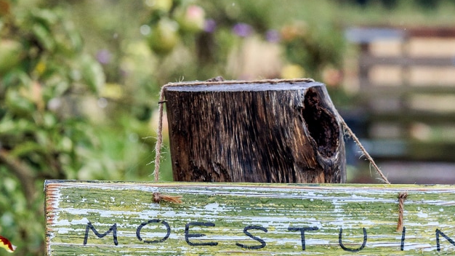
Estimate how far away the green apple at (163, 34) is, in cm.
192.0
